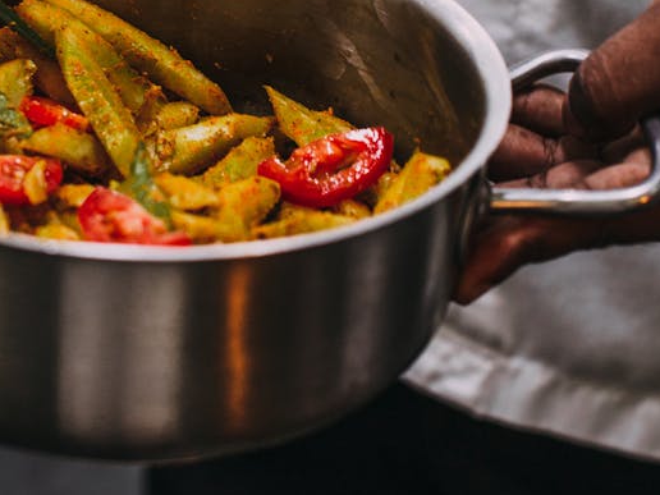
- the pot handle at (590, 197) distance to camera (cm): 72.8
